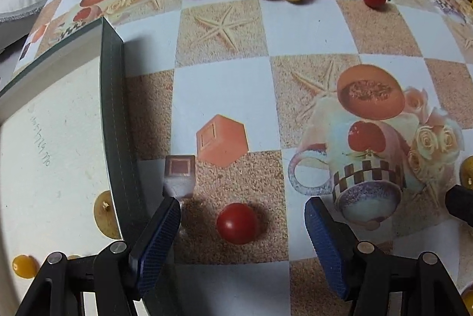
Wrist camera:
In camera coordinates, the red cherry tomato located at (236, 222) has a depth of 0.106m.
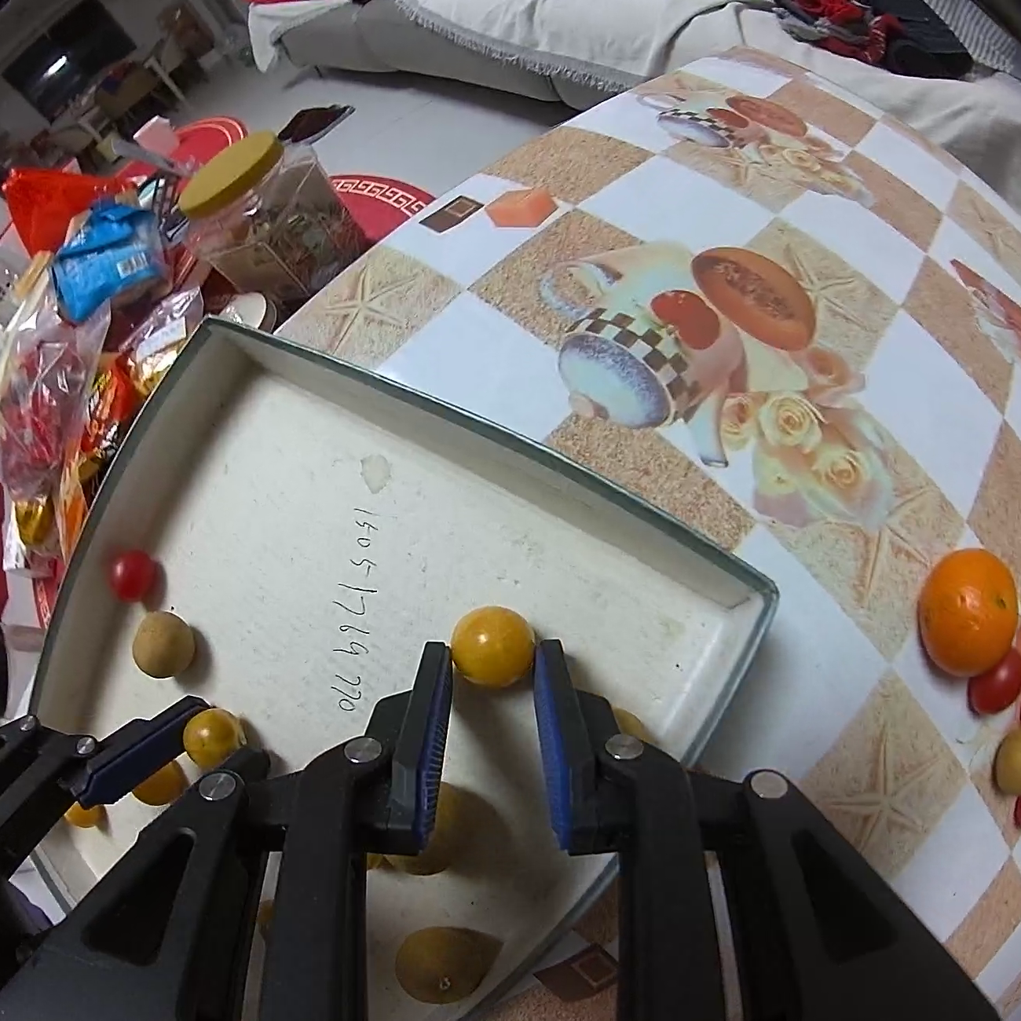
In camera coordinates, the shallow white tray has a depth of 0.161m.
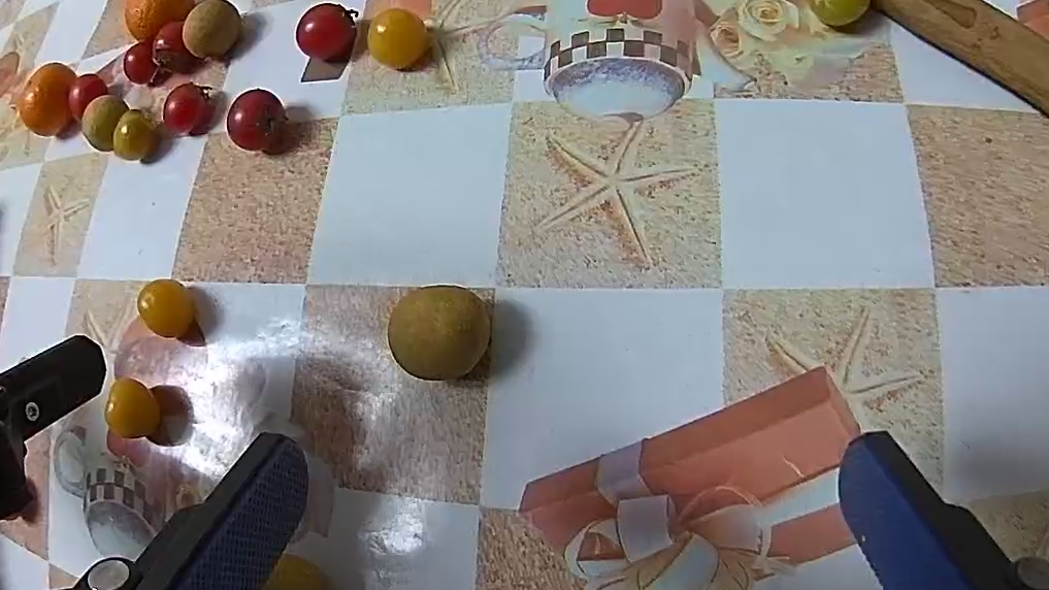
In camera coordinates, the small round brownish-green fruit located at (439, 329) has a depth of 0.165m.
